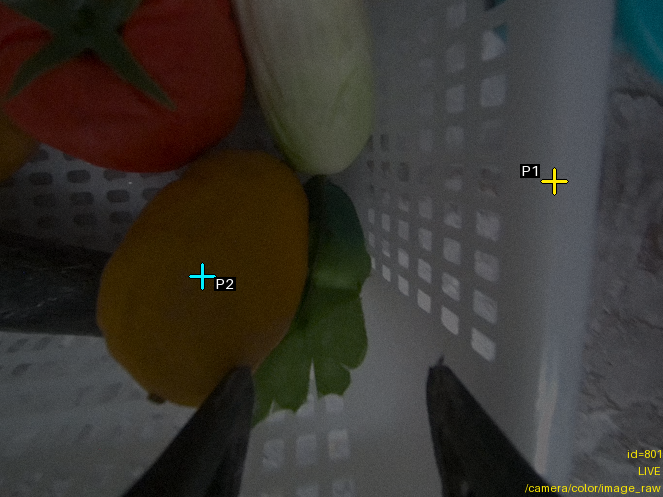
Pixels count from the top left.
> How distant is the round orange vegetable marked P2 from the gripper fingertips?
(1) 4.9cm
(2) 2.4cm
1
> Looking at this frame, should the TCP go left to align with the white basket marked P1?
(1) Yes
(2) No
2
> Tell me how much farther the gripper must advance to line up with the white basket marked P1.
0.6cm
